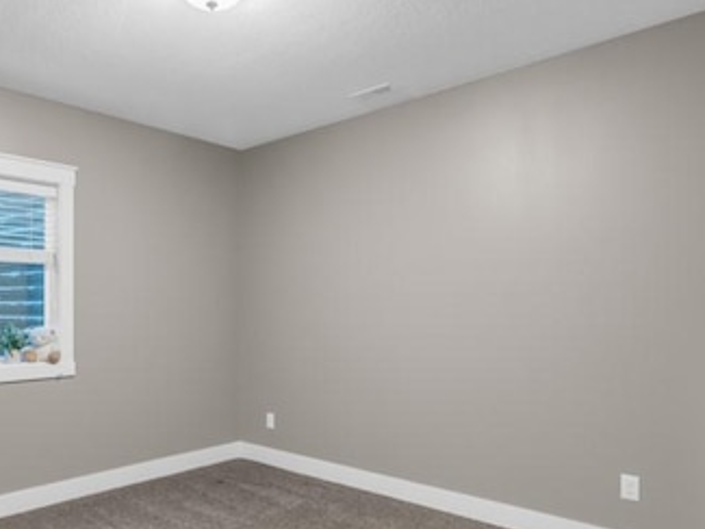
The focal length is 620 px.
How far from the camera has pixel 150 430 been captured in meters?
4.08

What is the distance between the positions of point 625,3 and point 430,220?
1.43 m

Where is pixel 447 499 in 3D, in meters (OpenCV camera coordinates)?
(0.53, 1.38, 3.69)

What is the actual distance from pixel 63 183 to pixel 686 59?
3.28 m

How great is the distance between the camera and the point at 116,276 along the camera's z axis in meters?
3.93

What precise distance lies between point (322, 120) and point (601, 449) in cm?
261

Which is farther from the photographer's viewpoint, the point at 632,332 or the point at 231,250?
the point at 231,250

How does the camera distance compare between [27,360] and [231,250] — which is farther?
[231,250]

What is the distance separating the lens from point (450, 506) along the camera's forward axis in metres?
3.67

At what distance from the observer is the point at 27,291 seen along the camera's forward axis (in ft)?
11.7

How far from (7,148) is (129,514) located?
7.37 ft

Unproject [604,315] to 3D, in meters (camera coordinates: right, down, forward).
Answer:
(1.18, 0.26, 3.28)

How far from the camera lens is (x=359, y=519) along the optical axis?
11.4 feet

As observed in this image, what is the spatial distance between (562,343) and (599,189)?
781 mm

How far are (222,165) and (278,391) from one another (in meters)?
1.81

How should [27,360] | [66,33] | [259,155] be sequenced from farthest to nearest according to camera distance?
[259,155], [27,360], [66,33]

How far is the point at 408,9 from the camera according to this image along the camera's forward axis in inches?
112

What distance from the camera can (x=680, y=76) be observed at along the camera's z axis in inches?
124

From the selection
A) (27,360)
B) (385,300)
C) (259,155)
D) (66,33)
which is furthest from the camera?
(259,155)

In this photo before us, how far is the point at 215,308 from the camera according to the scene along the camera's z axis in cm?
468

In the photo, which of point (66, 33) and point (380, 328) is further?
point (380, 328)

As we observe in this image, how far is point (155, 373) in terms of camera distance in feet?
13.6

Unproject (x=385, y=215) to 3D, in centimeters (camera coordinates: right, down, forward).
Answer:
(17, -30, 409)
